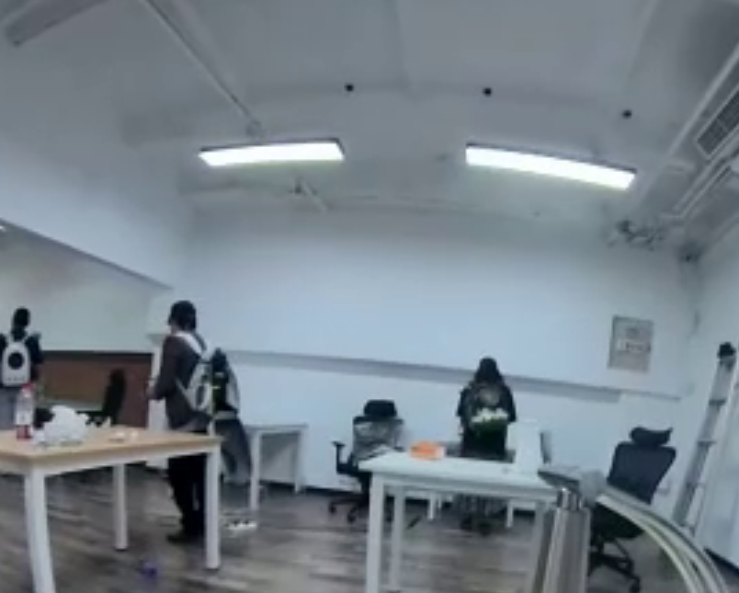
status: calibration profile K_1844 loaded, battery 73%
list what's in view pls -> Three people, backpacks, several tables, office chairs, a bottle, a crumpled white bag-like item, an orange item, a ladder, a wall panel and two ceiling lights.
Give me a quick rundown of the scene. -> It's a sparsely furnished office-like room with white walls, a dark wood-look floor and two bright ceiling lights. Three people are standing in it, at least two of them wearing backpacks, around some white-legged tables and dark office chairs. A ladder leans at the right, and a metallic, curved piece of equipment sits at the lower right edge.
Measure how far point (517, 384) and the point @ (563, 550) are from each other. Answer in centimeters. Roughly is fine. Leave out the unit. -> 415
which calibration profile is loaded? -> The loaded calibration profile is K_1844.
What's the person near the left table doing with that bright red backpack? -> Wearing it, but it's whitish-grey, not red.
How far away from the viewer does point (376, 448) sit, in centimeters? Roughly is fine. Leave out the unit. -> 394
